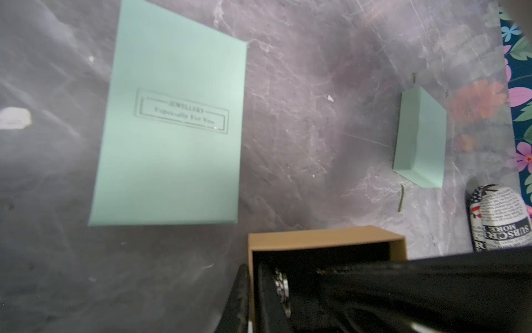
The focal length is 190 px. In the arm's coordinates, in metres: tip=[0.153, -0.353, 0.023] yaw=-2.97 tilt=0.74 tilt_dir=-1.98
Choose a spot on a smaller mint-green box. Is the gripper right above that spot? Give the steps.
Smaller mint-green box: pixel (418, 138)
Spot straight below the gripper: (246, 263)
Error right in the picture ~ 0.158 m
Error up in the picture ~ 0.082 m
Picture right, in the arm's axes = (cos(yaw), sin(yaw)) = (cos(-2.97), sin(-2.97)) = (-0.985, -0.171)
Picture up, in the arm's axes = (-sin(yaw), cos(yaw)) = (0.171, -0.985)
Move = error right * picture right + error up * picture up = 0.158 * (-0.985, -0.171) + 0.082 * (0.171, -0.985) = (-0.142, -0.108) m
Target = tip + move = (0.153, -0.353) + (-0.142, -0.108) = (0.011, -0.461) m
Distance to move = sqrt((-0.142)**2 + (-0.108)**2) = 0.178 m
Lined up (within 0.02 m)? 0.178 >= 0.02, so no
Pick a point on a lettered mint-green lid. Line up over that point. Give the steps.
Lettered mint-green lid: pixel (169, 123)
Spot straight below the gripper: (246, 263)
Error right in the picture ~ -0.044 m
Error up in the picture ~ 0.062 m
Picture right, in the arm's axes = (cos(yaw), sin(yaw)) = (cos(-2.97), sin(-2.97)) = (-0.985, -0.171)
Picture up, in the arm's axes = (-sin(yaw), cos(yaw)) = (0.171, -0.985)
Move = error right * picture right + error up * picture up = -0.044 * (-0.985, -0.171) + 0.062 * (0.171, -0.985) = (0.054, -0.054) m
Target = tip + move = (0.153, -0.353) + (0.054, -0.054) = (0.207, -0.407) m
Distance to move = sqrt(0.054**2 + (-0.054)**2) = 0.076 m
Already lined up (within 0.02 m)? 0.076 >= 0.02, so no
